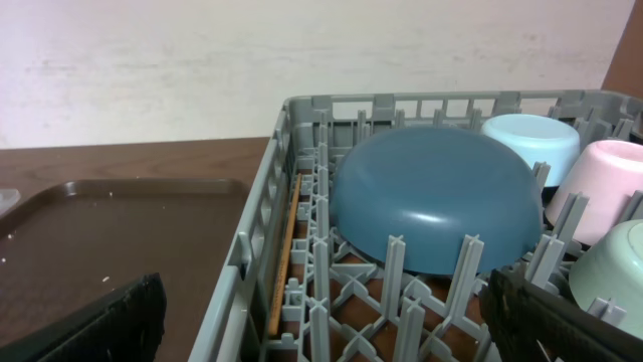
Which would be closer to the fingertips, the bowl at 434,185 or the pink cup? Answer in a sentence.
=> Of the bowl at 434,185 and the pink cup, the one closer to the gripper's fingertips is the bowl.
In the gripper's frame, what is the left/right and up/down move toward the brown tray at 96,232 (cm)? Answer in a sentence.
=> The alignment correction needed for the brown tray at 96,232 in the end effector's frame is 26.4 centimetres to the left and 14.5 centimetres down.
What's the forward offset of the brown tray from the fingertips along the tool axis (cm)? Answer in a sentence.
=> The forward distance from the fingertips along the gripper's axis to the brown tray is 24.8 centimetres.
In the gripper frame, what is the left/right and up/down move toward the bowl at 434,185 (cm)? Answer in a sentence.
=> The sideways and vertical offset from the gripper's axis to the bowl at 434,185 is 9.5 centimetres to the right and 4.5 centimetres down.
